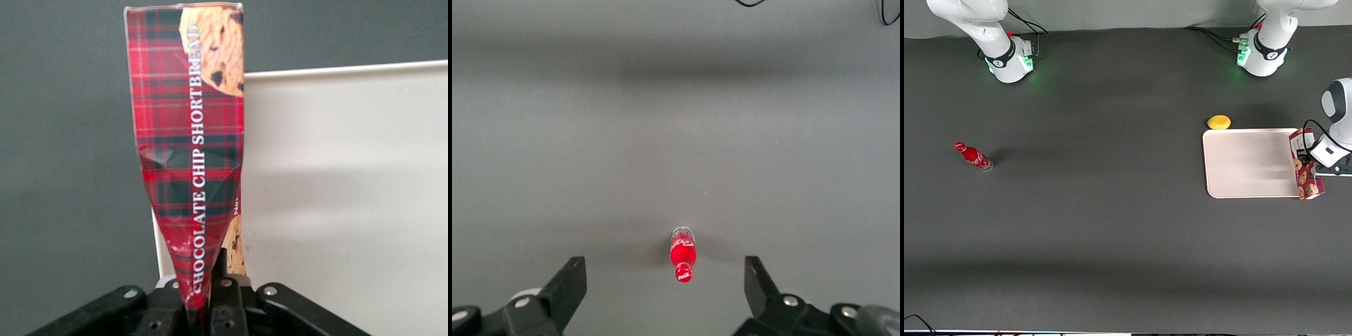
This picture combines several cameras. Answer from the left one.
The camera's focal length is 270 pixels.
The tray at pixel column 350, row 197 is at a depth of twenty-one centimetres.
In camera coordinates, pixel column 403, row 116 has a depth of twenty centimetres.
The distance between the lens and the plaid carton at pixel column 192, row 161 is eight centimetres.
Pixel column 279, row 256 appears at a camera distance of twenty-two centimetres.
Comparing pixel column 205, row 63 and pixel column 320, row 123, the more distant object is pixel column 320, row 123.
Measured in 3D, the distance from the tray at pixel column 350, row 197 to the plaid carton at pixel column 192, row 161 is seventeen centimetres.
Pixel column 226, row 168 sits eight centimetres from the camera.
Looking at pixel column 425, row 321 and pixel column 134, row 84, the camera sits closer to pixel column 134, row 84.
